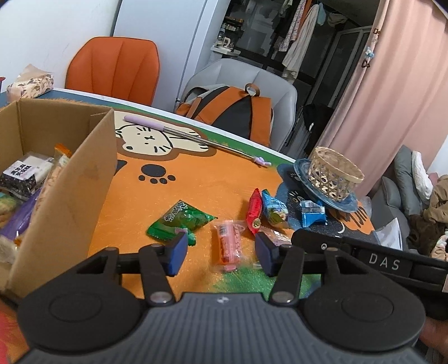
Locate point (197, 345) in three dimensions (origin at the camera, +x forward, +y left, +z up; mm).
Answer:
(40, 6, -39)

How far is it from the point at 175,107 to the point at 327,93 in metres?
2.178

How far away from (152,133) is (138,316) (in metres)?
0.372

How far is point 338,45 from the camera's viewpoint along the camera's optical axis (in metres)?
2.126

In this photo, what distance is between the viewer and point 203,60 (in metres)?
1.035

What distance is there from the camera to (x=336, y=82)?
6.814 feet

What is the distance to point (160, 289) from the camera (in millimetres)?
63

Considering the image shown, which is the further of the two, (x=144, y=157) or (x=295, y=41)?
(x=295, y=41)

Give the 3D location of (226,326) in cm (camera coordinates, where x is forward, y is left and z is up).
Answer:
(4.8, -0.1, -3.8)

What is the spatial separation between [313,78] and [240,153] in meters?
3.052

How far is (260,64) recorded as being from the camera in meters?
2.695

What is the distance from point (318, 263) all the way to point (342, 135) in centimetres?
162.8

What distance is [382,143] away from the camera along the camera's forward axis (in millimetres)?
1371

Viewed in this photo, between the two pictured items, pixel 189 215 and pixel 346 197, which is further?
pixel 346 197

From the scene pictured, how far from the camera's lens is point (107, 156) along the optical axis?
0.608 ft

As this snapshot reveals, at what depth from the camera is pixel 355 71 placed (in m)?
1.139

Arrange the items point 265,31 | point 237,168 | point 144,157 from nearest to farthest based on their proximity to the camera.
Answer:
1. point 144,157
2. point 237,168
3. point 265,31

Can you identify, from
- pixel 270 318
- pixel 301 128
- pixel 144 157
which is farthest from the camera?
pixel 301 128

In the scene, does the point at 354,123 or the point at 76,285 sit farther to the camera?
the point at 354,123

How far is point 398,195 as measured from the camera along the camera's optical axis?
1.377m

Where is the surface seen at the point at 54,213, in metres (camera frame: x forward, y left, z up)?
(0.093, 0.099, -0.015)

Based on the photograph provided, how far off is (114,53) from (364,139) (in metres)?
1.810

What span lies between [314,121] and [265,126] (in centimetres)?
111.4
